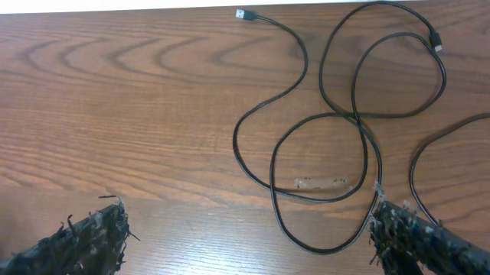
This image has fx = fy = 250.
### how do i move the hand so it points straight at the small plug at pixel (246, 14), left/right and up/down
Options: 0.3 centimetres to the right, then 8.5 centimetres up | 0.3 centimetres to the right, then 8.5 centimetres down
0.3 centimetres to the right, then 8.5 centimetres up

### Along the gripper's pointing direction, how far is the fingertip plane from the small plug at pixel (246, 14)?
Options: 11.2 centimetres | 5.9 centimetres | 40.1 centimetres | 21.2 centimetres
40.1 centimetres

